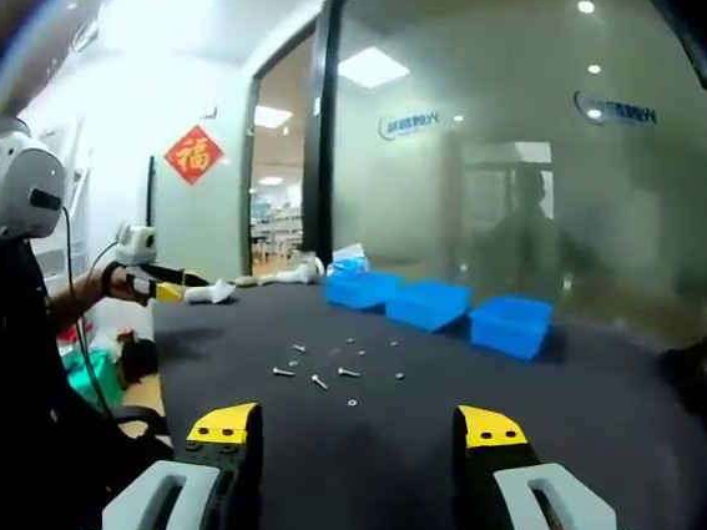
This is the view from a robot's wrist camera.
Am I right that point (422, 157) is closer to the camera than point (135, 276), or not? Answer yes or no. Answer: No
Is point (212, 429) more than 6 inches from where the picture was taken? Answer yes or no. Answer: No
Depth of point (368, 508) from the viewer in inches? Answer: 4.7
